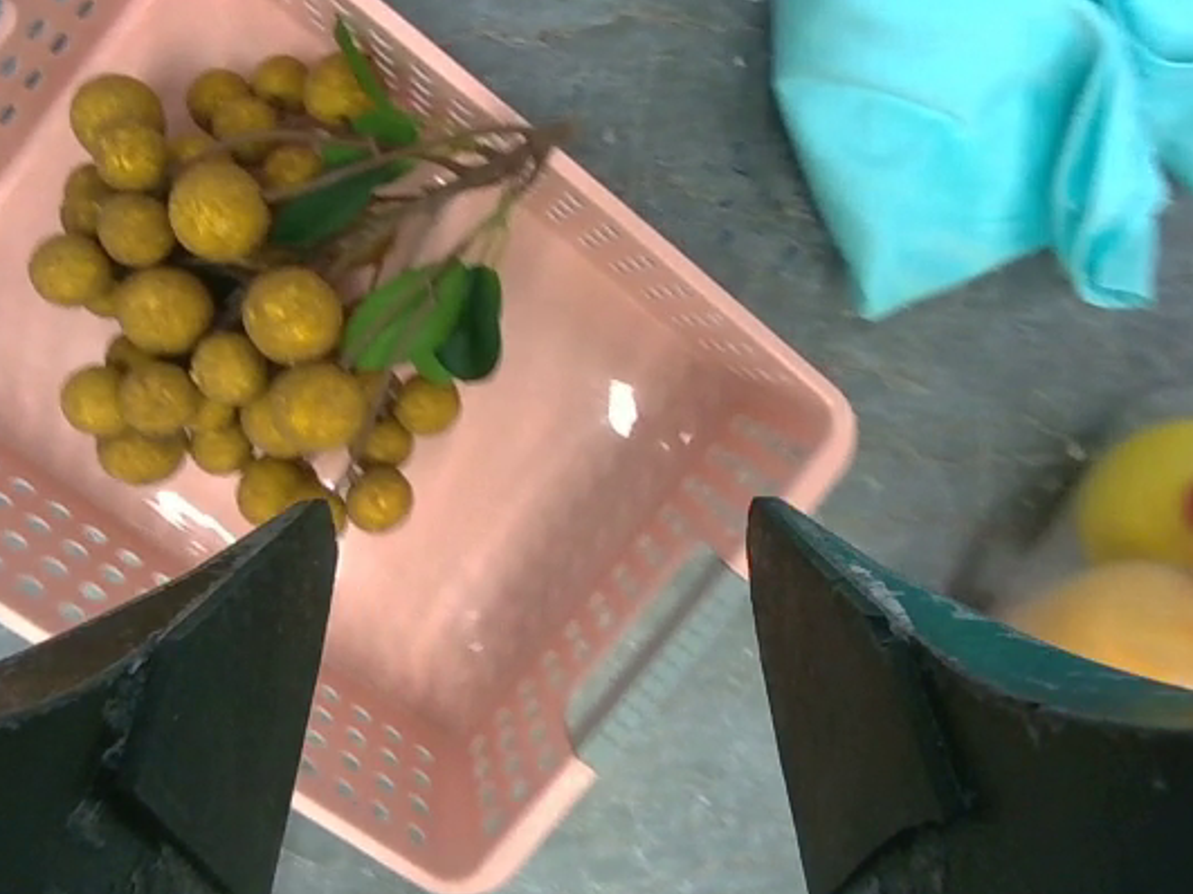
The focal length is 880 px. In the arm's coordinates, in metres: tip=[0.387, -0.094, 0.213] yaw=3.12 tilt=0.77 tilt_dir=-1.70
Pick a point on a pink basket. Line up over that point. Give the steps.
Pink basket: pixel (643, 405)
Going straight down, the gripper lands at: (491, 399)
Offset right in the image ≈ 0.060 m
Offset up in the image ≈ -0.004 m
Image right, in the arm's axes = (cos(yaw), sin(yaw)) = (cos(3.12), sin(3.12)) = (-1.000, 0.022)
Image up, in the arm's axes = (-sin(yaw), cos(yaw)) = (-0.022, -1.000)
Move = offset right × image right + offset up × image up = 0.060 × (-1.000, 0.022) + (-0.004) × (-0.022, -1.000) = (-0.060, 0.005) m
Target = tip + move = (0.387, -0.094) + (-0.060, 0.005) = (0.327, -0.089) m
Distance to move = √((-0.060)² + 0.005²) = 0.060 m
Lined up before moving (within 0.02 m)? 0.060 ≥ 0.02, so no
